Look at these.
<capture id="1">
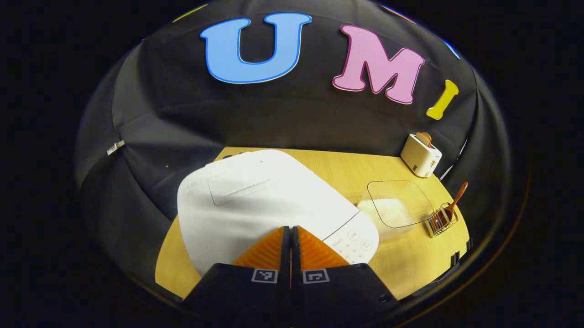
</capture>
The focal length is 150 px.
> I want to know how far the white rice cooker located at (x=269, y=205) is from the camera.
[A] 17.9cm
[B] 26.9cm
[A]
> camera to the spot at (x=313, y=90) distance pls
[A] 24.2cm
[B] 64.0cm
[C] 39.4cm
[C]
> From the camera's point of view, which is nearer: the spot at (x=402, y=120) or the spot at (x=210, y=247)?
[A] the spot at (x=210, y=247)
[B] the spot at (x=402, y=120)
[A]
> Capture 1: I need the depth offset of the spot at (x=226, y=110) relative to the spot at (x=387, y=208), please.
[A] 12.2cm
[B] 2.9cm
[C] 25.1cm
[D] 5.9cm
[D]
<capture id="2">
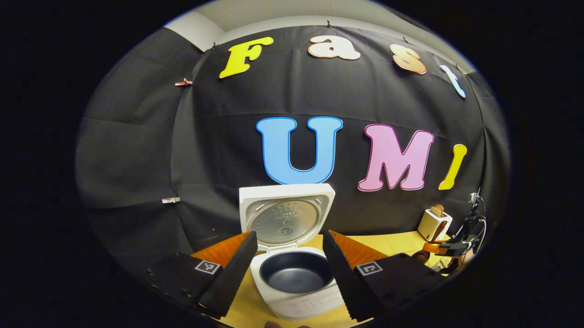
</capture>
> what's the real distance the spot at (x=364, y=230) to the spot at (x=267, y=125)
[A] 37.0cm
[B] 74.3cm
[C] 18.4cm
[B]
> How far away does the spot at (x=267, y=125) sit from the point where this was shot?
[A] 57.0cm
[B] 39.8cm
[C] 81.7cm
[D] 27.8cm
[A]
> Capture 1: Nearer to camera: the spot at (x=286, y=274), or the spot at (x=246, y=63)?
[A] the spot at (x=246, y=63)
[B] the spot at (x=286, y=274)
[B]
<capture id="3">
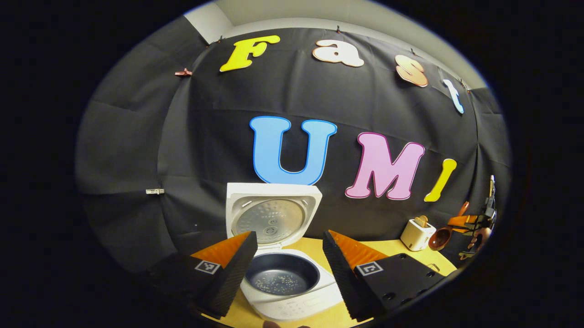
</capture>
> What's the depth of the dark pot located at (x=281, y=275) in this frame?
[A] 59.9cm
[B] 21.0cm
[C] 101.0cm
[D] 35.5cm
[D]
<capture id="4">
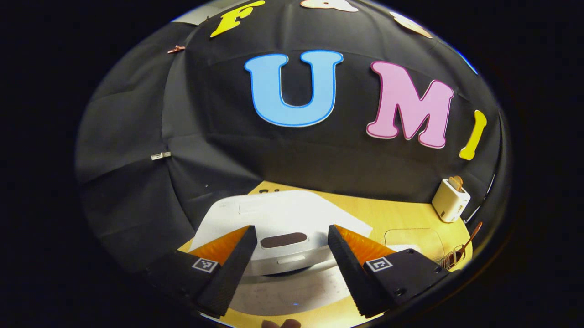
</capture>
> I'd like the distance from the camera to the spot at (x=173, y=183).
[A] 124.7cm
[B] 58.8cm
[B]
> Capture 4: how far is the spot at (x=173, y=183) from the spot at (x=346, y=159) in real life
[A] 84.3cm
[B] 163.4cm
[A]
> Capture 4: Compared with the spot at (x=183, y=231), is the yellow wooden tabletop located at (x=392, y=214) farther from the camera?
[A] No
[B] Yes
[A]
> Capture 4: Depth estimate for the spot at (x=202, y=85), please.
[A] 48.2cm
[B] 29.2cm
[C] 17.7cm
[A]
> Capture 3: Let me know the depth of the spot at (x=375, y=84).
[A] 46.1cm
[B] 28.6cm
[A]
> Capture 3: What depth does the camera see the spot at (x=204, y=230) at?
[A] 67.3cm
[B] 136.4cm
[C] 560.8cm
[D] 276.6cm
[A]
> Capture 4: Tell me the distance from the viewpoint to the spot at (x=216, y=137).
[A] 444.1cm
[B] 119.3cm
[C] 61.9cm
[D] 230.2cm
[C]
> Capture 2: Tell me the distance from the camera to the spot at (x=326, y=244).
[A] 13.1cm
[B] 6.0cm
[A]
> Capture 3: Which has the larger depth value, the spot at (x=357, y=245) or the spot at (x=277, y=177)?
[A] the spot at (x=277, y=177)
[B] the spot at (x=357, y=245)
[A]
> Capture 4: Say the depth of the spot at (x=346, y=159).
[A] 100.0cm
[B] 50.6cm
[B]
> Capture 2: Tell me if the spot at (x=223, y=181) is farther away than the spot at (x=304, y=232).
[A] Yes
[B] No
[A]
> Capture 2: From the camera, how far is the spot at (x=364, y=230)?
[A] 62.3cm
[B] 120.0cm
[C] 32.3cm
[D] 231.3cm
[A]
